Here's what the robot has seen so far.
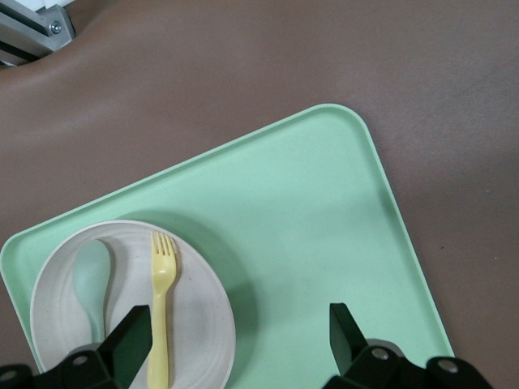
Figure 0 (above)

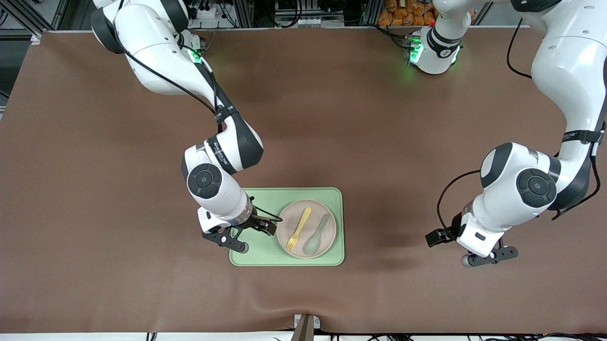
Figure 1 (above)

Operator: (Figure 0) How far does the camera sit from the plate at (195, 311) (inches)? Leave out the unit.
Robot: 11.4
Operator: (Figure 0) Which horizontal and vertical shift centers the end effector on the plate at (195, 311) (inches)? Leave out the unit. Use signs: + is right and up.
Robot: [-1.9, -2.4]
